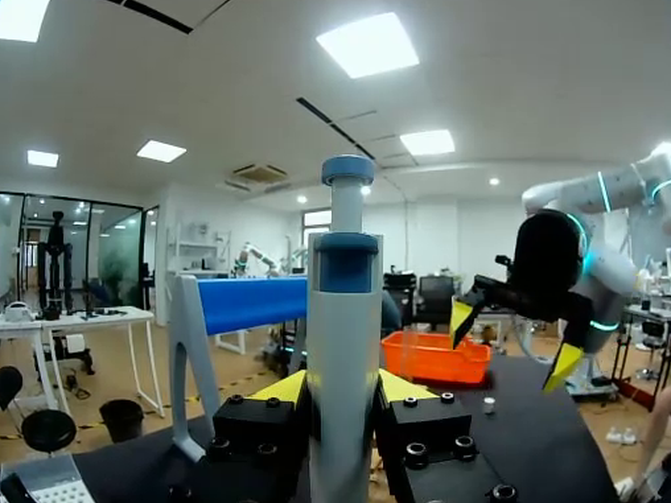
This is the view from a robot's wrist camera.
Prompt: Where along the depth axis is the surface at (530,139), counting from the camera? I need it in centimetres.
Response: 266.2

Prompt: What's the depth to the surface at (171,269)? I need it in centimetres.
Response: 418.4

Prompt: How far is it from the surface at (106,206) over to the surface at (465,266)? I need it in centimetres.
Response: 724.3

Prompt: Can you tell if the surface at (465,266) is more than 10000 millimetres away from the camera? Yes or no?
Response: No.

